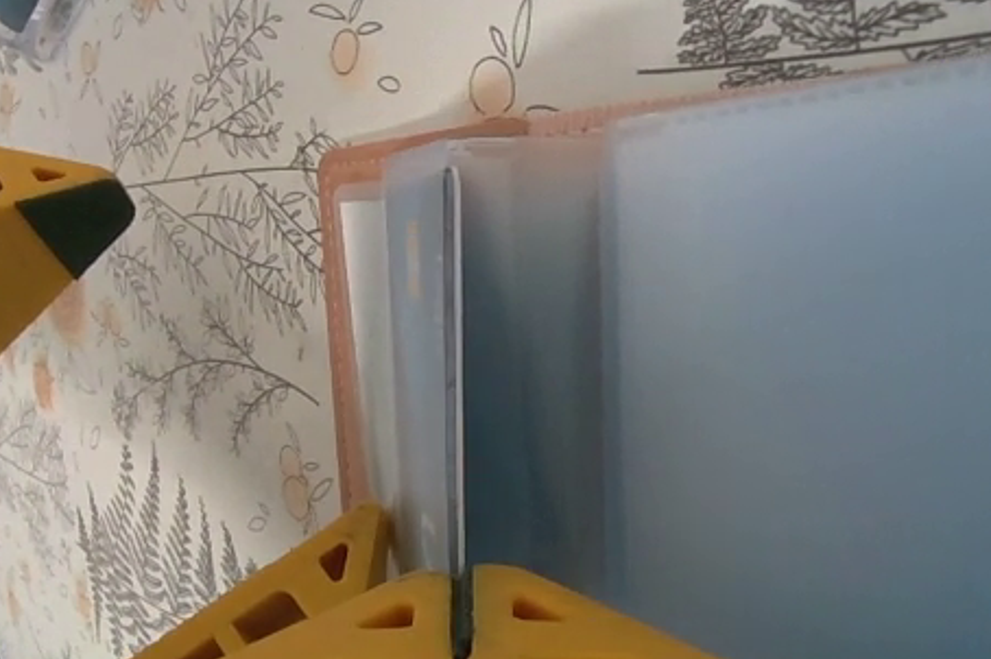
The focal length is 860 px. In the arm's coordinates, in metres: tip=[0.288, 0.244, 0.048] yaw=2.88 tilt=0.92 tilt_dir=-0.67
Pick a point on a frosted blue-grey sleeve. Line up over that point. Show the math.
Frosted blue-grey sleeve: pixel (850, 413)
Going straight down, the gripper lands at: (636, 542)
Gap right in the picture ≈ 0.027 m
Gap up in the picture ≈ 0.023 m
Picture right, in the arm's axes = (cos(yaw), sin(yaw)) = (cos(2.88), sin(2.88)) = (-0.966, 0.259)
Picture up, in the arm's axes = (-sin(yaw), cos(yaw)) = (-0.259, -0.966)
Move = gap right × picture right + gap up × picture up = 0.027 × (-0.966, 0.259) + 0.023 × (-0.259, -0.966) = (-0.032, -0.015) m
Goal = tip + move = (0.288, 0.244) + (-0.032, -0.015) = (0.256, 0.229) m
Length of the move = √((-0.032)² + (-0.015)²) = 0.035 m
Lined up before moving (within 0.02 m)? 0.035 ≥ 0.02, so no
